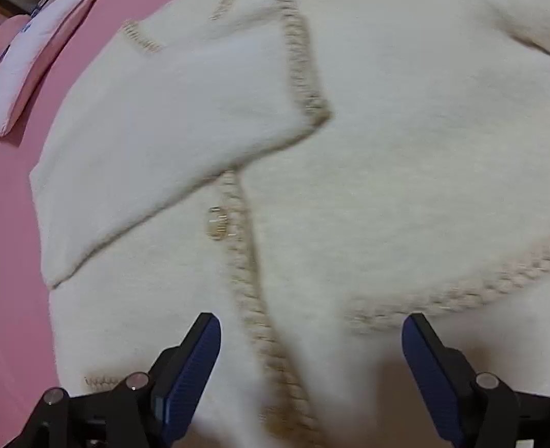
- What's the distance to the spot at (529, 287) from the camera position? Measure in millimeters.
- 131 millimeters.
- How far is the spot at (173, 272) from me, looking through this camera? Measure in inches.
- 8.6 inches.
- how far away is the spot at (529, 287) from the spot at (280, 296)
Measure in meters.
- 0.152 meters.
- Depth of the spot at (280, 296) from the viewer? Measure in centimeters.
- 19.2 centimeters.
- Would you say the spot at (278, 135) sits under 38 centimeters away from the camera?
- Yes.
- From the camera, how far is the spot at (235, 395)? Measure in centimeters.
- 18.5 centimeters.
